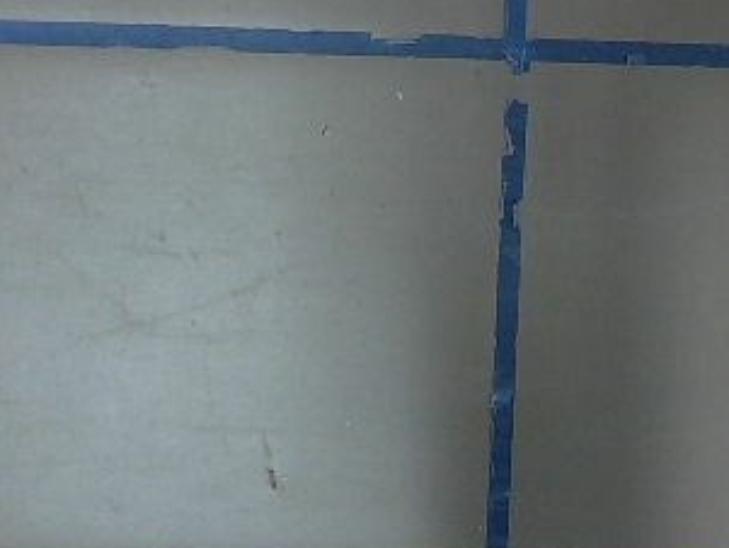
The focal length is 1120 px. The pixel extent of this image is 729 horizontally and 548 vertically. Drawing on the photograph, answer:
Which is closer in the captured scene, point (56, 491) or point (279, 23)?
point (279, 23)

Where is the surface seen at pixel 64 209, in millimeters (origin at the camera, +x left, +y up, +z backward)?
(130, 28, -498)

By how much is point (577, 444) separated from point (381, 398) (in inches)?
3.68

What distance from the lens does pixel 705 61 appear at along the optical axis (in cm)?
48.3

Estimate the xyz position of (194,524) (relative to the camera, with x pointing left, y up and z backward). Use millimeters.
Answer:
(76, -113, -528)

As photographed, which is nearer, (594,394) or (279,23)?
(279,23)

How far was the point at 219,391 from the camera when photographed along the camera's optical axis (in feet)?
1.69

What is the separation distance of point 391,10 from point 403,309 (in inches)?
5.21

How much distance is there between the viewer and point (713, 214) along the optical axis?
0.50 m

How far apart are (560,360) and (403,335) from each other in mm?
73

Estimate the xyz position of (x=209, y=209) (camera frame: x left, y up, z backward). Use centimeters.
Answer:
(6.8, 2.8, -49.7)

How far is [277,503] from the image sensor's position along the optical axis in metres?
0.53

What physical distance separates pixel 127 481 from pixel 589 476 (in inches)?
8.29

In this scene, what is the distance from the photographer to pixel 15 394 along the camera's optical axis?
51.5cm

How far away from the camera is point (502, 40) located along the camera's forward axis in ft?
1.58

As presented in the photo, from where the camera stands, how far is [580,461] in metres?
0.52

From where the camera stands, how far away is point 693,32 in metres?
0.48

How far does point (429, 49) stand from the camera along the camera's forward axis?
0.48 meters

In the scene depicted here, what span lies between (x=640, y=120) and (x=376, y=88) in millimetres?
118
